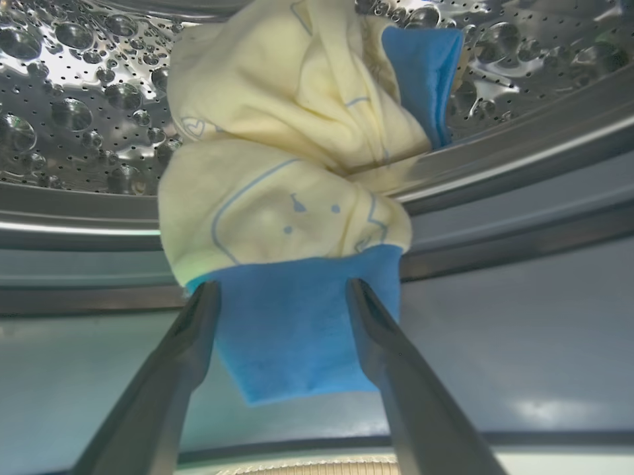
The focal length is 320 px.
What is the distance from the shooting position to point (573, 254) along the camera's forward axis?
9.7cm

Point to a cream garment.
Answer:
(278, 198)

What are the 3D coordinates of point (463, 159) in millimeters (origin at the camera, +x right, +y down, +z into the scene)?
(51, -27, 120)

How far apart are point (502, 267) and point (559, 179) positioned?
3.0 centimetres

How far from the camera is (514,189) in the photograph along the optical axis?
0.107 meters

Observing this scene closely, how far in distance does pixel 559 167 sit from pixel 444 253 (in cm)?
4.0

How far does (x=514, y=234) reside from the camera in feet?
0.345

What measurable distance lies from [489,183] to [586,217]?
27 mm

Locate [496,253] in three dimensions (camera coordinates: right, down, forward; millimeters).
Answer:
(56, 5, 107)

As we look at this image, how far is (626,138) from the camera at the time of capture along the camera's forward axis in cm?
9.4

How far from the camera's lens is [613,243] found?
0.093 meters

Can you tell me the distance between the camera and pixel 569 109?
108 mm

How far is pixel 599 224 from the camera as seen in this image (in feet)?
0.314

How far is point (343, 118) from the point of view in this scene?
0.125 metres

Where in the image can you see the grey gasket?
(515, 310)

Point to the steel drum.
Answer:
[20, 99]
